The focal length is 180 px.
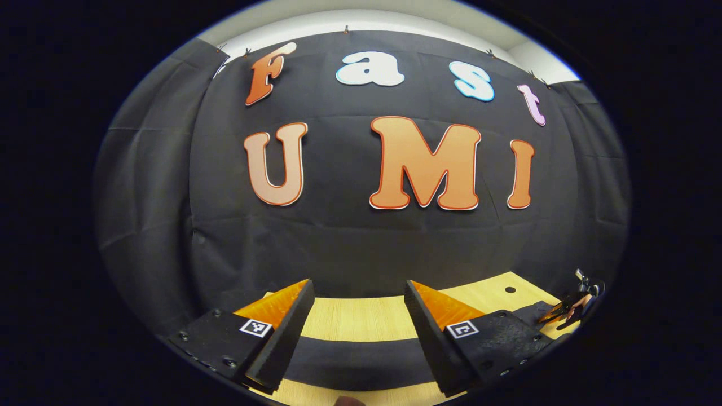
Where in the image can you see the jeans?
[350, 361]

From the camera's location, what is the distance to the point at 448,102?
1.663ft

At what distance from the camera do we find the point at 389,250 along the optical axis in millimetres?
626

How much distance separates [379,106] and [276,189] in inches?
19.78

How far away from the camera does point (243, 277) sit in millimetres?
658

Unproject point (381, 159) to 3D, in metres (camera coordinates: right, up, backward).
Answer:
(0.067, 0.177, -0.569)

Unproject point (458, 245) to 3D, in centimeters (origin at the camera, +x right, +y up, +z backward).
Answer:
(37.2, -16.5, -60.2)

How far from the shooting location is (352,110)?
0.547m

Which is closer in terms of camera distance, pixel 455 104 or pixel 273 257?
pixel 455 104

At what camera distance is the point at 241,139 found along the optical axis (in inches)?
23.29

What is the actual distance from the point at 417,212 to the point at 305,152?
1.483ft

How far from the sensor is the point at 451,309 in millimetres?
89

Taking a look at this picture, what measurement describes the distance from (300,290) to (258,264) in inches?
27.83

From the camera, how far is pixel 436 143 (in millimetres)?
539

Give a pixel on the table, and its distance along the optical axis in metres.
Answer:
(350, 316), 0.537 metres

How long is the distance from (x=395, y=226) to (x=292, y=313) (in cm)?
54.2

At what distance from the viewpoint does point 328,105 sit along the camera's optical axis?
0.547 m
